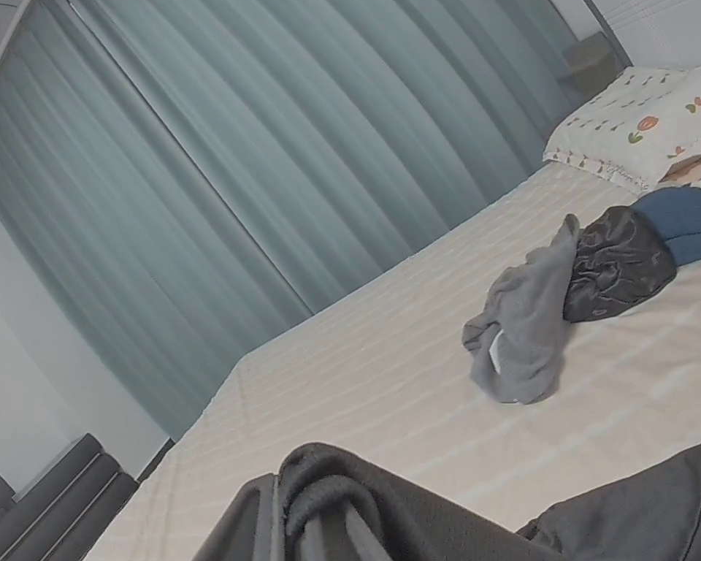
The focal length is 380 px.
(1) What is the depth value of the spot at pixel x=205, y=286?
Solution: 2.0 m, roughly.
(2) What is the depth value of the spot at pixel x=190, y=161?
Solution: 1.7 m, roughly.
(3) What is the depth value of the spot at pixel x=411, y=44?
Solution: 1.4 m, roughly.
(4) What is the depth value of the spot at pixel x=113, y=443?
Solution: 2.2 m, roughly.
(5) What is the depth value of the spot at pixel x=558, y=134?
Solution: 1.1 m, roughly.
